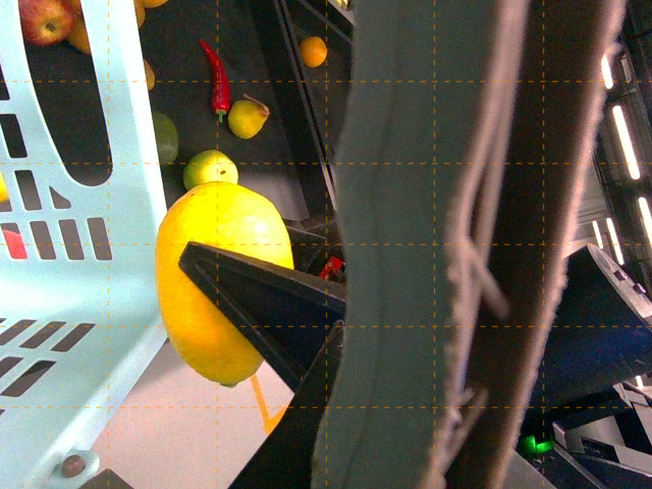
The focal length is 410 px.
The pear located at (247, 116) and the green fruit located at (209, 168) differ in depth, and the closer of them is the green fruit.
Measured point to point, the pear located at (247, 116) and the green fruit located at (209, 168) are 185 mm apart.
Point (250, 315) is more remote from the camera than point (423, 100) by 59 mm.
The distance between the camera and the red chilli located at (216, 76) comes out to 754 mm.
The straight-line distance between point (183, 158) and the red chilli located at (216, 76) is 197 mm.
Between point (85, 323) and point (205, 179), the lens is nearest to point (85, 323).
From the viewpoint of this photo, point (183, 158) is 663 mm away.
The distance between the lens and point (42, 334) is 242 mm.
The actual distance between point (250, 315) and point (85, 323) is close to 177 mm.
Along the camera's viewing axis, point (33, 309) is 258 mm out.
